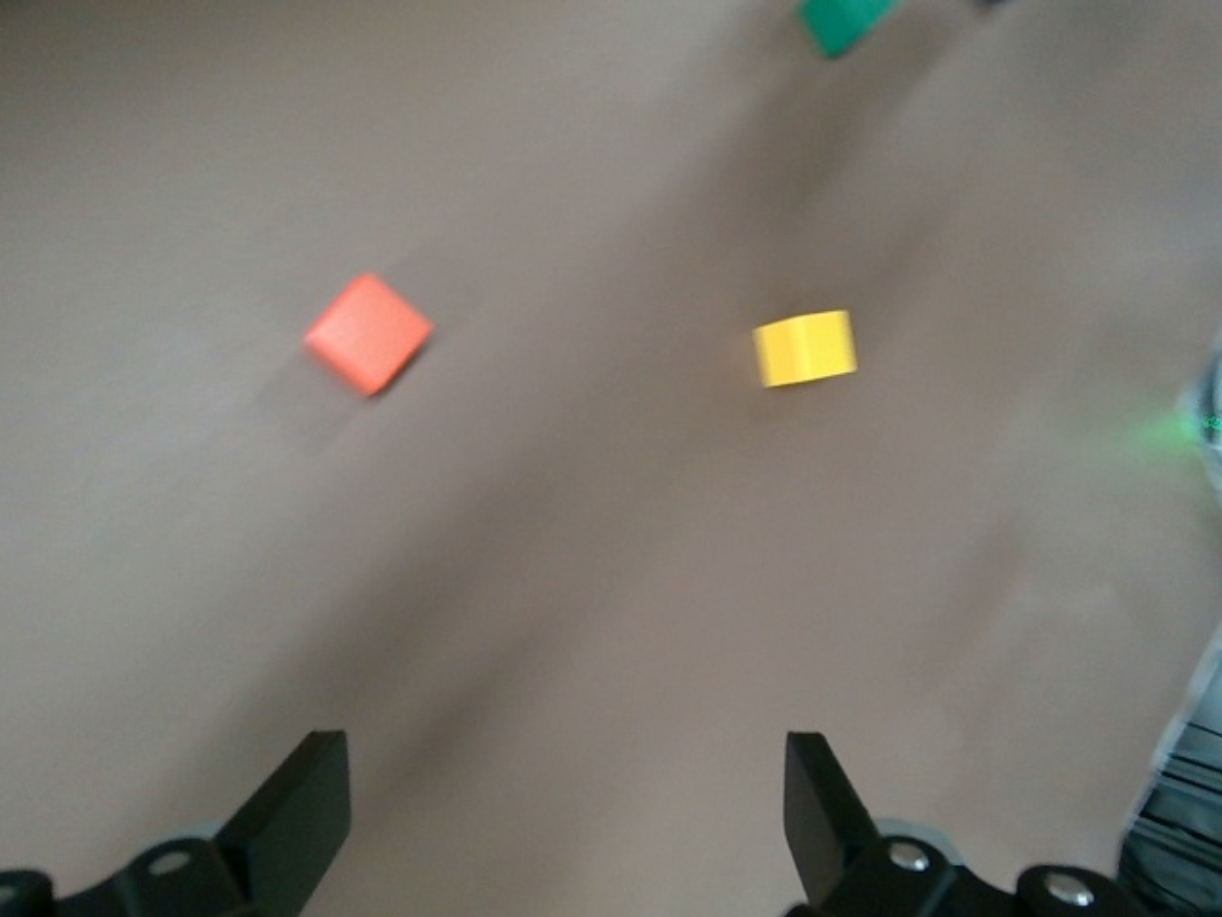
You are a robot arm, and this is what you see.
Tell me how wide the block @ (x=367, y=335) is. [centimeters] Format: JSON -> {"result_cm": 5.2}
Give me the depth of the block @ (x=367, y=335). [centimeters] Format: JSON -> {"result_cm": 43.0}
